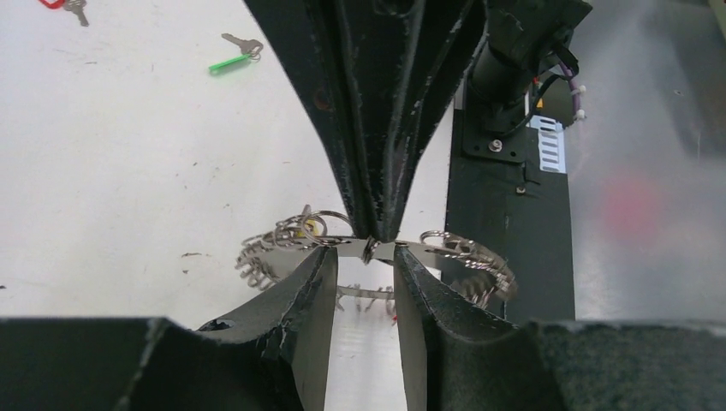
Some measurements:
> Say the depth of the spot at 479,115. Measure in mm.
411 mm
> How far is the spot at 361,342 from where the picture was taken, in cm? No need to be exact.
32 cm
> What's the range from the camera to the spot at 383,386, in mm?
310 mm
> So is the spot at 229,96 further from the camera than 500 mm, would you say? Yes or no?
no
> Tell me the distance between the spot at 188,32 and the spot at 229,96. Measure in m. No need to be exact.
0.11 m
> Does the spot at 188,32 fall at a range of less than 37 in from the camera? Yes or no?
yes
